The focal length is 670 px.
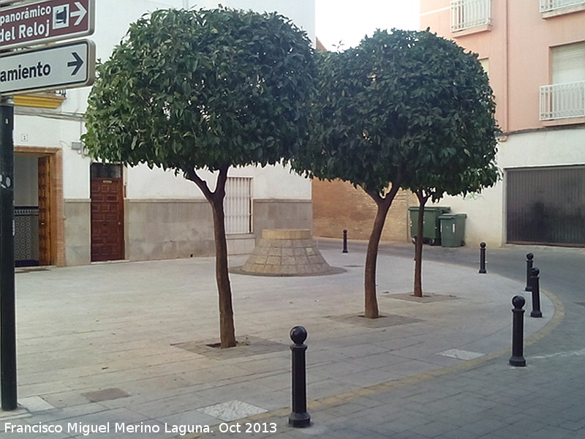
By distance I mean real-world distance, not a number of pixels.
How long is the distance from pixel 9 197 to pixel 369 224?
26.3 meters

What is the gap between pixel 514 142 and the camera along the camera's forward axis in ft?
79.7

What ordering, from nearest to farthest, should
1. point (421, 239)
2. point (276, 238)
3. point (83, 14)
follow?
point (83, 14) < point (421, 239) < point (276, 238)

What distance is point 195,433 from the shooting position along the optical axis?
17.1 feet

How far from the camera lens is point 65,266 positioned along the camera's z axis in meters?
18.1

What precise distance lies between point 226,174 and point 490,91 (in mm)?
4796

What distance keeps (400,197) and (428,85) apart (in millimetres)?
20101

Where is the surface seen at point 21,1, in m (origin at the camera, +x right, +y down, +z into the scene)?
(-2.31, -1.86, 5.72)

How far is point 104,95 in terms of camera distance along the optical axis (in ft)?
25.6

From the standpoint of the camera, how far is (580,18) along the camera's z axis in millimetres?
22453

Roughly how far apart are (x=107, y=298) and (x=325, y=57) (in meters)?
5.99

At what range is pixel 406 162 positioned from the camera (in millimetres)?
9844

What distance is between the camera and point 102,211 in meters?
19.3

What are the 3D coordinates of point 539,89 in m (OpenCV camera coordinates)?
(8.64, -4.54, 23.52)

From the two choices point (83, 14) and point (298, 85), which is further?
point (298, 85)

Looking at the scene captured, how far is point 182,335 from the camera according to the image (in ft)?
30.0

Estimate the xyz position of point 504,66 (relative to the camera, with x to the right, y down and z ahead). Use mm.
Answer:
(7750, -5562, 24516)

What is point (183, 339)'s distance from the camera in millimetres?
8891

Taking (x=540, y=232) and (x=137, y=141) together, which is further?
(x=540, y=232)

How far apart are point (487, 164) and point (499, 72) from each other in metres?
14.6

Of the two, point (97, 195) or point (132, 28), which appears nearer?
point (132, 28)

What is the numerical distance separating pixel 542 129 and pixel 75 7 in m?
20.9

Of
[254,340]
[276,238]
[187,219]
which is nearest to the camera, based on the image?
[254,340]
